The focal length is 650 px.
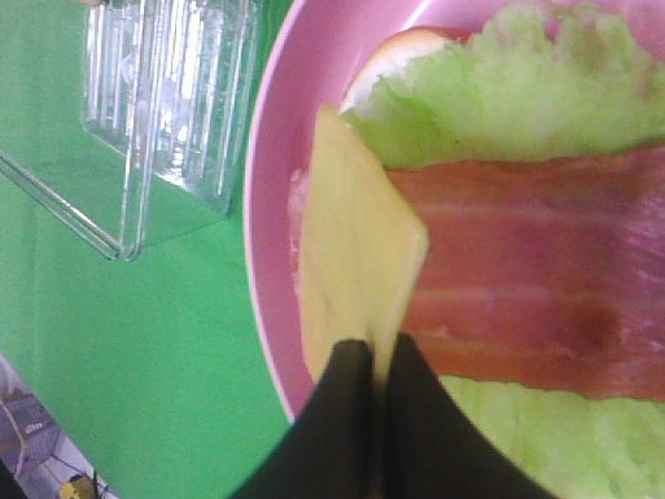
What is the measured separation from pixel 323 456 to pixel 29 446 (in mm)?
1006

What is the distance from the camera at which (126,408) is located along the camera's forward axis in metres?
0.36

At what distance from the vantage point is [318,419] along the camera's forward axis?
0.09m

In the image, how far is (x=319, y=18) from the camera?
0.18m

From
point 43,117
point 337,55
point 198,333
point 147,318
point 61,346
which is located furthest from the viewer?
point 61,346

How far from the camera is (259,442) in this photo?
282 millimetres

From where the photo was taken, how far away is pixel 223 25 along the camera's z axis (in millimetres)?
243

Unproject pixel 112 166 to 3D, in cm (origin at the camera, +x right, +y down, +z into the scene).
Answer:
(-10.2, -3.9, 30.5)

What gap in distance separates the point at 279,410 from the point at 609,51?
0.19 m

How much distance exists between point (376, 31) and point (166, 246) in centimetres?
16.0

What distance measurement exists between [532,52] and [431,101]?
2.8 centimetres

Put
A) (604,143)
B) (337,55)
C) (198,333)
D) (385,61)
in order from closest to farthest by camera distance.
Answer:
(604,143) < (385,61) < (337,55) < (198,333)

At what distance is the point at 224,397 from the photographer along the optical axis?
29.3cm

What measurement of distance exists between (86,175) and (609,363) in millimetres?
232

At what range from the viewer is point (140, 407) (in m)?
0.35

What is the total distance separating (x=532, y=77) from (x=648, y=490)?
3.61 inches

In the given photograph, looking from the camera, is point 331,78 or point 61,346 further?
point 61,346

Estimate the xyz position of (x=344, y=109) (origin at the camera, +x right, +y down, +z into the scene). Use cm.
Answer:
(0.3, -3.9, 17.7)

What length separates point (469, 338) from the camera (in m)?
0.15

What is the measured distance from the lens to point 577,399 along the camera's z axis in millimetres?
146

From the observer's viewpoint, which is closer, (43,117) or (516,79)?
(516,79)

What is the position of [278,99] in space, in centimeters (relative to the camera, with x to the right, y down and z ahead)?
(-1.6, -4.5, 19.4)

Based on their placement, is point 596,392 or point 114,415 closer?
point 596,392
